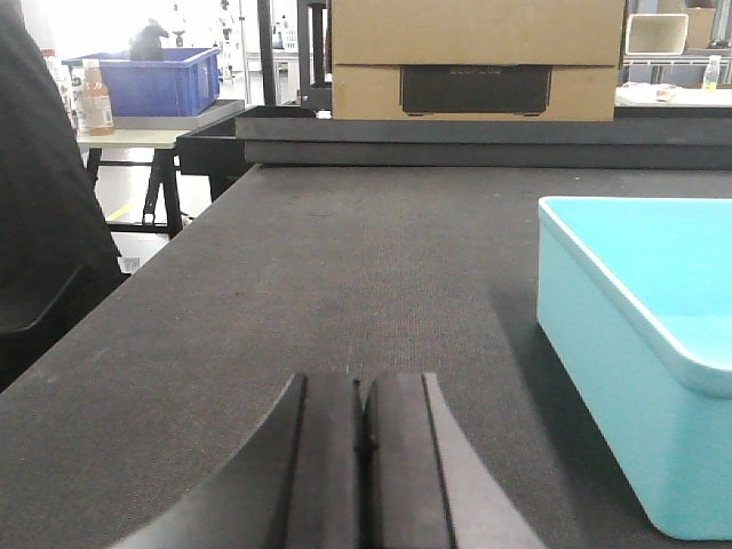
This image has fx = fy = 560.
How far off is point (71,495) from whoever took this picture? 0.298m
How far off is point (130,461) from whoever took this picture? 0.321m
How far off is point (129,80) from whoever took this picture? 1.491m
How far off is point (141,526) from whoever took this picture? 0.279m
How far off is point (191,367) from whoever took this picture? 0.407m
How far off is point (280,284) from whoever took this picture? 0.537m
